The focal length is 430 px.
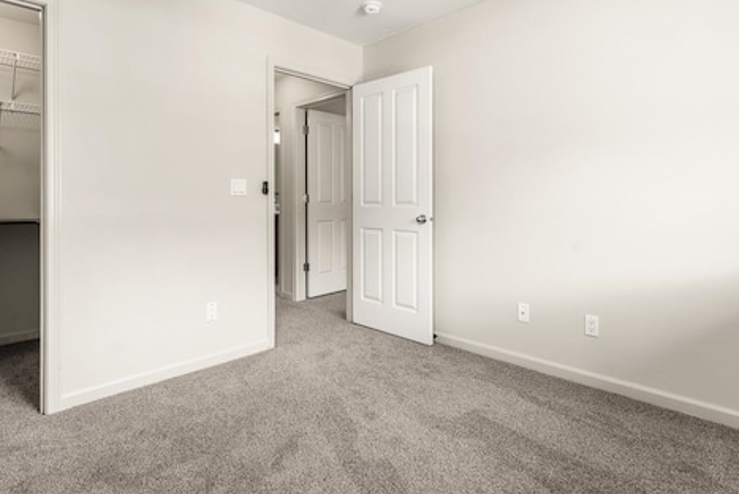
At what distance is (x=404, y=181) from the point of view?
3215 millimetres

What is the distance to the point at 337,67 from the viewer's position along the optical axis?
11.1 ft

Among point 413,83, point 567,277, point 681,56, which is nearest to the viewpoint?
point 681,56

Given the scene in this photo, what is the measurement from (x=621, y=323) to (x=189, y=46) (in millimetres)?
2981

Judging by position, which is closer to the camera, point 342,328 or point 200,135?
point 200,135

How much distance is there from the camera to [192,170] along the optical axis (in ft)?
8.59

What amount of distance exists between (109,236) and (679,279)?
298cm

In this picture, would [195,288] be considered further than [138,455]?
Yes

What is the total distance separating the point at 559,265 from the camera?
2570 millimetres

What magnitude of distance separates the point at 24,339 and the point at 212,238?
6.24 ft

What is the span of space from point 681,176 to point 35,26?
4441 mm

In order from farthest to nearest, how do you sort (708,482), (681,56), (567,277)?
(567,277) → (681,56) → (708,482)

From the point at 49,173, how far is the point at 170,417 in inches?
53.0

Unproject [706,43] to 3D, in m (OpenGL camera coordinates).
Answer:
(1.61, 0.98, -1.96)

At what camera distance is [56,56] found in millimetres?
2079

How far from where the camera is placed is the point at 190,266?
2.67 meters

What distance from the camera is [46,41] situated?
2059mm

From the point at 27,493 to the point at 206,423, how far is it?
665mm

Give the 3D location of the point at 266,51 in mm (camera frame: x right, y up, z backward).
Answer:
(-722, 1386, -2904)

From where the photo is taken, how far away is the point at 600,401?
2.31 metres

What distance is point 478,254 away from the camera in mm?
2954

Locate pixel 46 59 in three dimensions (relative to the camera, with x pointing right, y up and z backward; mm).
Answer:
(-1611, 943, -2065)

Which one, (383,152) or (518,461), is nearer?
(518,461)
